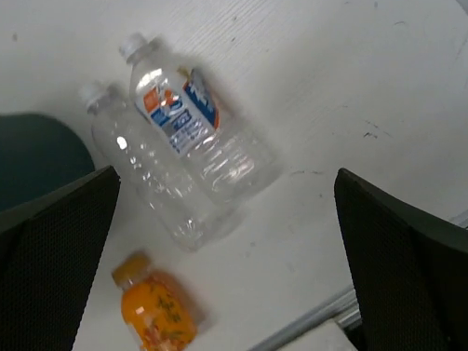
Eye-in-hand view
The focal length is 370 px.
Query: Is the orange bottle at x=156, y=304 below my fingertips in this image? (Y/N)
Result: Y
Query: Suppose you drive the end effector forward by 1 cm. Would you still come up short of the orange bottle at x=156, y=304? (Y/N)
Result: Y
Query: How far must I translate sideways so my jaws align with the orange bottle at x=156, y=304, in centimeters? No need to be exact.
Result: 9 to the left
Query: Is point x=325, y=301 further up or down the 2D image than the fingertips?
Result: down
